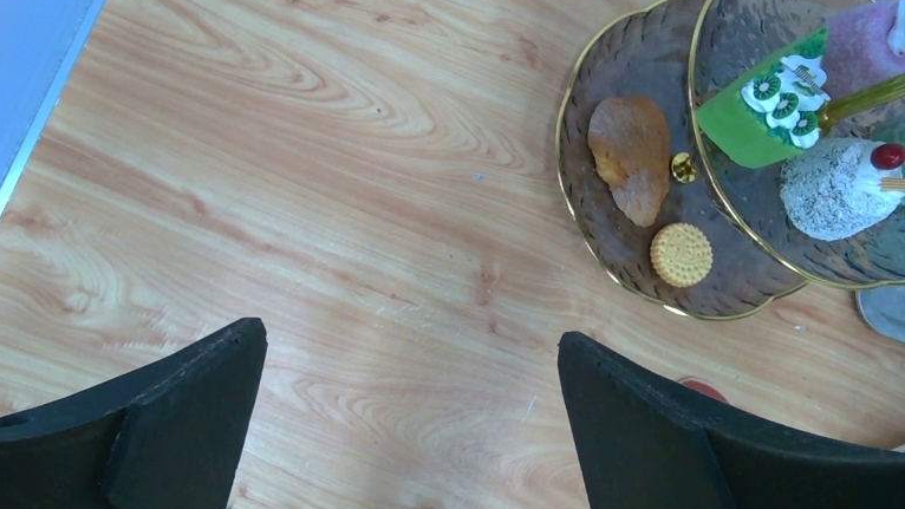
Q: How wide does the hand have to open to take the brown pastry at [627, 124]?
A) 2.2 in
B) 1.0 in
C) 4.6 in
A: A) 2.2 in
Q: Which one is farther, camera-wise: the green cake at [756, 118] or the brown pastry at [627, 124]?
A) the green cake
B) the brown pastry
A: B) the brown pastry
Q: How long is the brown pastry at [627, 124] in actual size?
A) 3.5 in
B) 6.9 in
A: A) 3.5 in
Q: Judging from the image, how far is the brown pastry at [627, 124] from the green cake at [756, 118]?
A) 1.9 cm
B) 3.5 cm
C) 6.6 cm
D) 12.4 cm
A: D) 12.4 cm
